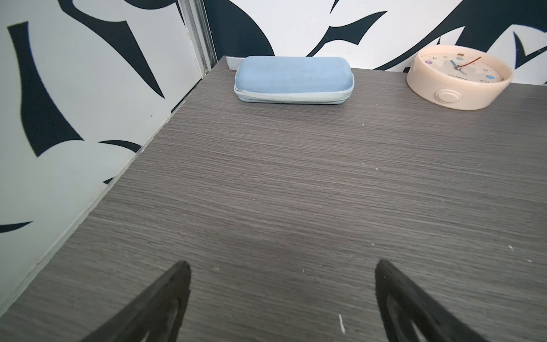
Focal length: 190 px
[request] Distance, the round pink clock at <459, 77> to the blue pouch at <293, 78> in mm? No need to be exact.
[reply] roughly 261 mm
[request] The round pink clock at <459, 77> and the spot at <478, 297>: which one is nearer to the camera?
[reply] the spot at <478, 297>
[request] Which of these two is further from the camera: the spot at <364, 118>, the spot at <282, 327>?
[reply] the spot at <364, 118>
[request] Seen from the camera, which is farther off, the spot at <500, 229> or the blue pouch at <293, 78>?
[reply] the blue pouch at <293, 78>
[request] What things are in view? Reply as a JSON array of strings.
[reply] ["light blue case", "round pink clock", "grey wood-grain surface", "white walls with dark pattern", "two dark gripper fingers"]
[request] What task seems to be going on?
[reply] The gripper may be about to pick up or move something on the surface, but it holds nothing in view, so the exact task isn't clear.
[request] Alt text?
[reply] A gripper's dark fingers above a grey wood-grain surface, with a light blue case and a round pink clock near the back wall.
